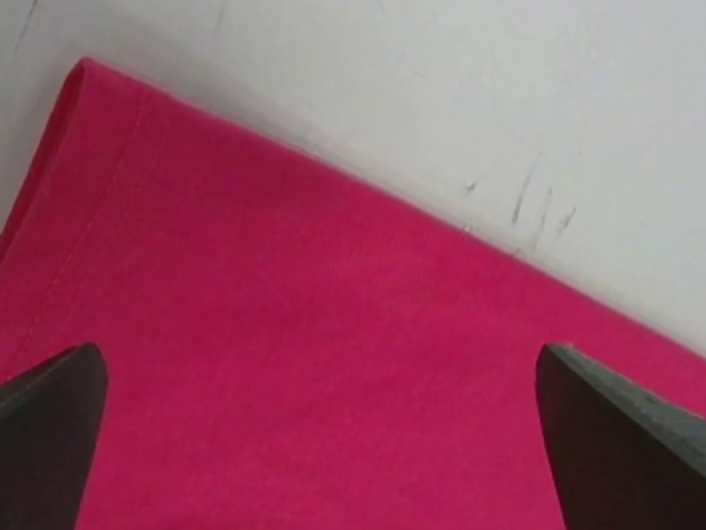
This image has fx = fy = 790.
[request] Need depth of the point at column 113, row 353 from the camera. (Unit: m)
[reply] ~0.191 meters
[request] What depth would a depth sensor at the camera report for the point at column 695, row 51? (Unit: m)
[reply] ~0.259 meters
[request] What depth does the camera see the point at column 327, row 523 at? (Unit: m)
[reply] ~0.235 meters
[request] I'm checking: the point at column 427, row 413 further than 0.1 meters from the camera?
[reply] yes
